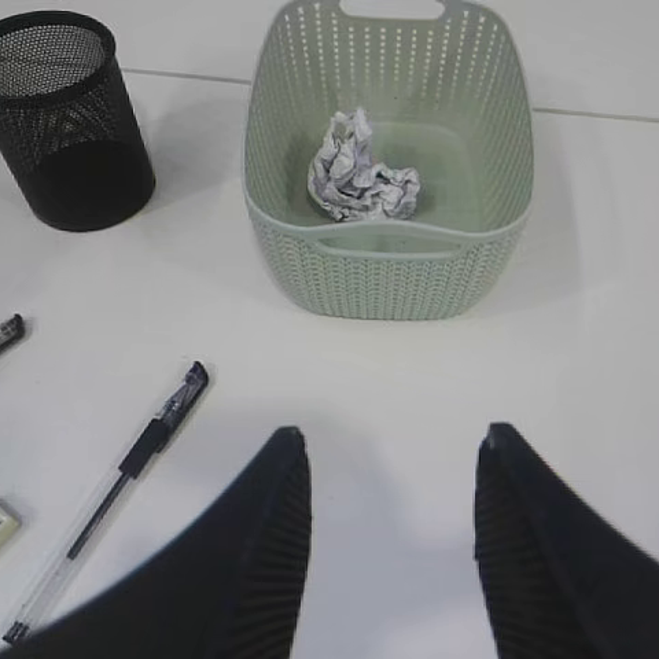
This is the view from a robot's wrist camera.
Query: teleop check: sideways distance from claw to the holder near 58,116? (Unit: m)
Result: left: 0.173m
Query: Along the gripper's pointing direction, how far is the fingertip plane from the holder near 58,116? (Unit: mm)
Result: approximately 280mm
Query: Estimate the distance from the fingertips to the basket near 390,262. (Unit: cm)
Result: approximately 21.6cm
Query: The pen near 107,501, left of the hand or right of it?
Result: left
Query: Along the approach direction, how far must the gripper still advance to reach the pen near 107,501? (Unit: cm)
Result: approximately 16.2cm
